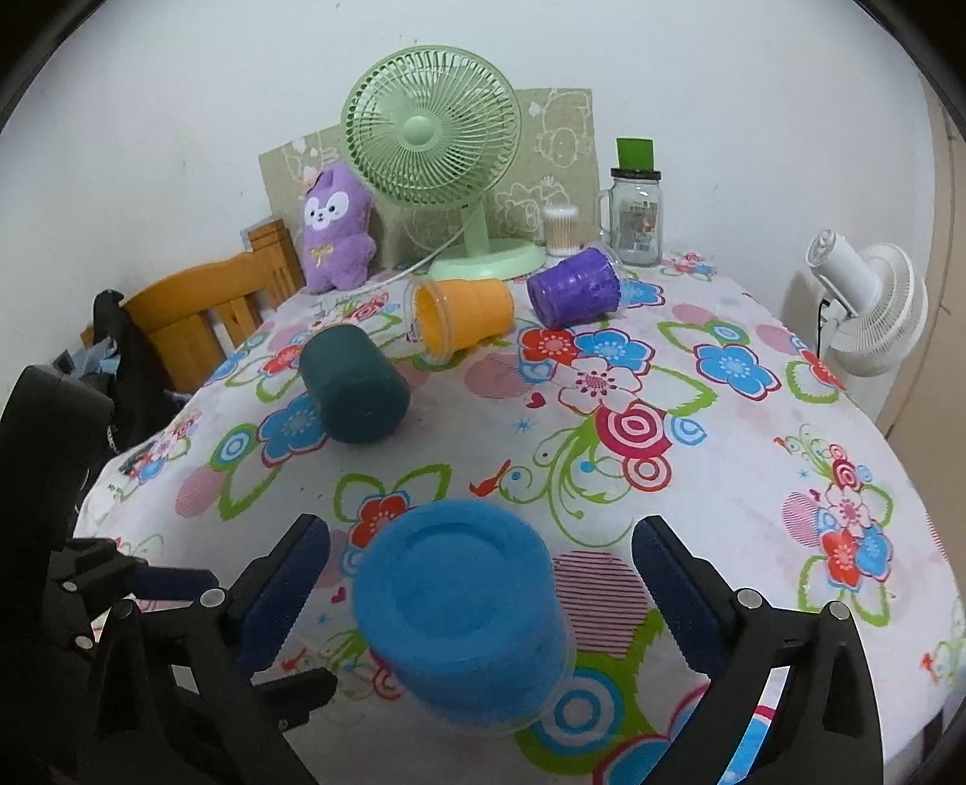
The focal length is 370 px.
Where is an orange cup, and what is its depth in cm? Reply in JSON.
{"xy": [454, 314], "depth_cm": 29.1}
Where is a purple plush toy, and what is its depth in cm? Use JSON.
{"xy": [337, 243], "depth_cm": 51.8}
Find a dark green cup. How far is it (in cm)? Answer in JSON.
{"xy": [357, 388], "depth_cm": 23.0}
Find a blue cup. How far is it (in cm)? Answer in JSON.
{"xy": [454, 601], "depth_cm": 8.4}
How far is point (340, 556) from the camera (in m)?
0.19
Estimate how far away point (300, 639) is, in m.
0.15
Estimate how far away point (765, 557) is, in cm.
14.2
